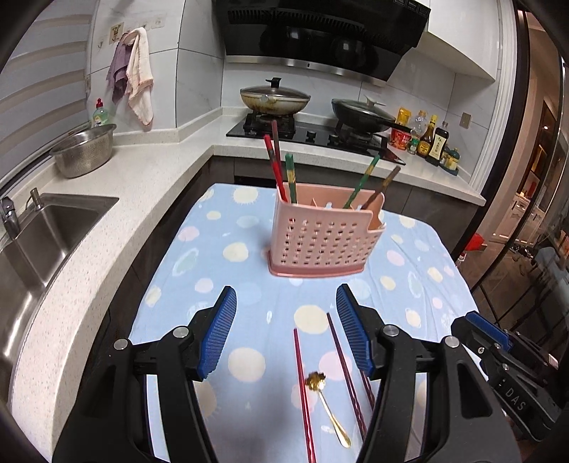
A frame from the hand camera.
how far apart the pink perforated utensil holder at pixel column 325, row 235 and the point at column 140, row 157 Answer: About 62.5 cm.
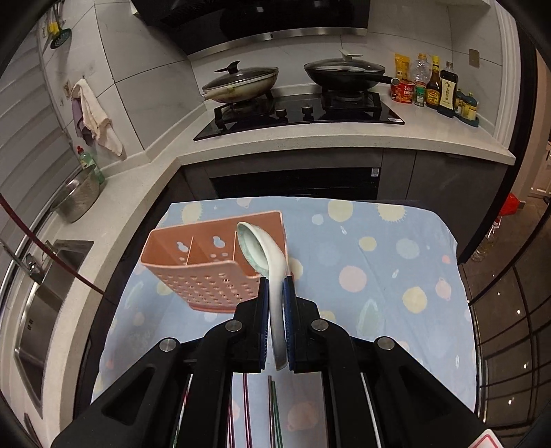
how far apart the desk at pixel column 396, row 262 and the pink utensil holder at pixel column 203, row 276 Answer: About 30.8 cm.
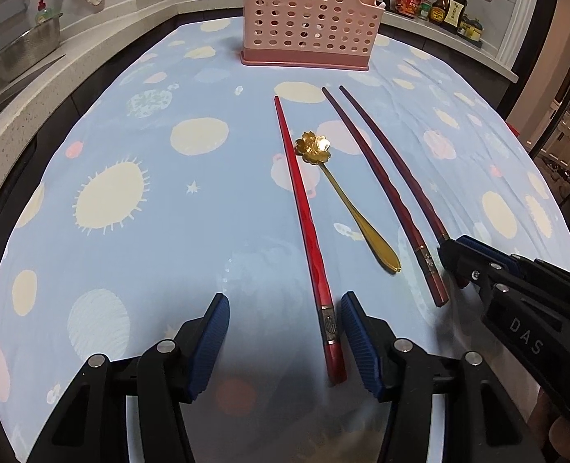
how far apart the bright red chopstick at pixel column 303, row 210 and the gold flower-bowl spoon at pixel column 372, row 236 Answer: About 4.5 cm.
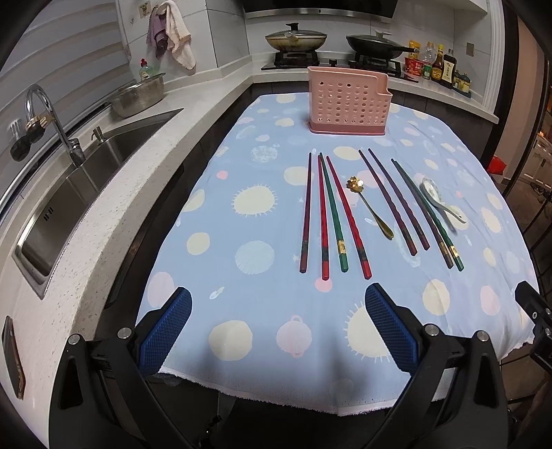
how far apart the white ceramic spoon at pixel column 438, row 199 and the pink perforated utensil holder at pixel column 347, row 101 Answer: About 26.1 cm.
